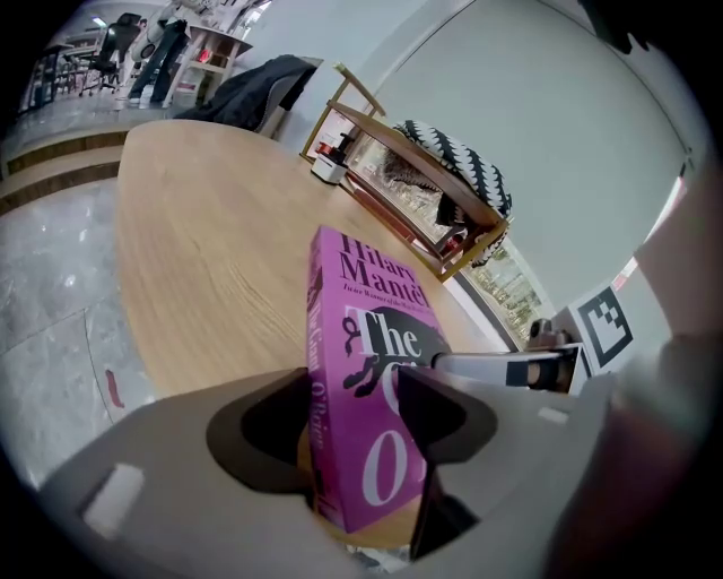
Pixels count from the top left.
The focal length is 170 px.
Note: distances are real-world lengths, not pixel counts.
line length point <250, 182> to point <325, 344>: 0.273 meters
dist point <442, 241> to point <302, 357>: 0.839 meters
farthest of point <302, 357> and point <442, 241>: point <442, 241>
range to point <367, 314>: 0.122 meters
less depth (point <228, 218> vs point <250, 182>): point <228, 218>
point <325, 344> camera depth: 0.098 meters
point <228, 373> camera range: 0.078 meters
